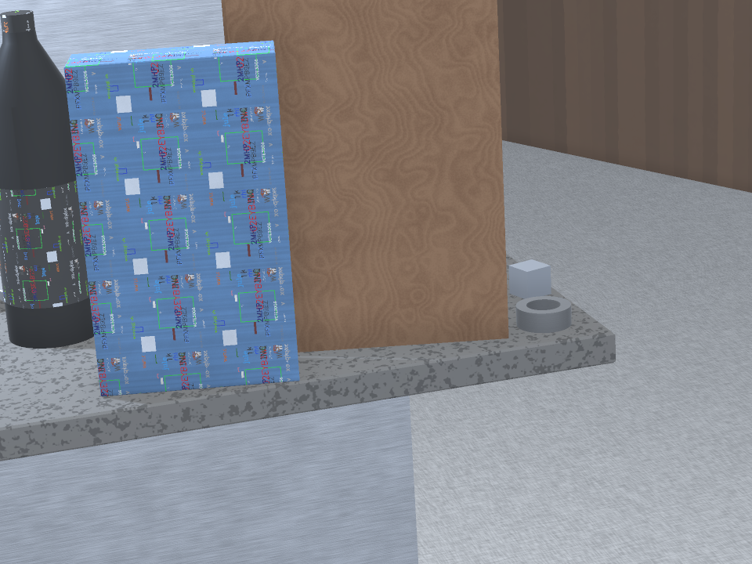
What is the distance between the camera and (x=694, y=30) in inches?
220.38

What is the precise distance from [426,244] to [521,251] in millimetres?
3571

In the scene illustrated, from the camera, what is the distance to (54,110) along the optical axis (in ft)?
5.099

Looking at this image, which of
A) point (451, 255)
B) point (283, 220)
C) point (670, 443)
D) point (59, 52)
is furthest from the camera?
point (670, 443)

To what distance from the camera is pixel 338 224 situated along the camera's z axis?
60.04 inches

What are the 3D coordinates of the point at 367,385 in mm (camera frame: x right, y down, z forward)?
(-7, 91, 1507)

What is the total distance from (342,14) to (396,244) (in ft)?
0.696

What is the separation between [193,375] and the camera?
4.855 ft

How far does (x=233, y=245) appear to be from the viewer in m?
1.448

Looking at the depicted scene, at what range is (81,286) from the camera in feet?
5.287

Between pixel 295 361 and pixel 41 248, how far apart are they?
278mm

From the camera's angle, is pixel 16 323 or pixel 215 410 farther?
pixel 16 323

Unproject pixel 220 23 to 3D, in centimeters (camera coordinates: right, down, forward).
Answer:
(-19.3, -32.1, 211.3)

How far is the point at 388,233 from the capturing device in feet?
5.017

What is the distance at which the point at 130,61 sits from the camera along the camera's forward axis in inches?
55.08

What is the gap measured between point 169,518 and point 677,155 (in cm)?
381.7

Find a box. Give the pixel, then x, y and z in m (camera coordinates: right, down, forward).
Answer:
(184, 216), at (-0.162, -0.055, 1.437)

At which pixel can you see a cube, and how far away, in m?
(529,279), 1.661 m

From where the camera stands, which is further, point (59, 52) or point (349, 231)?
point (59, 52)
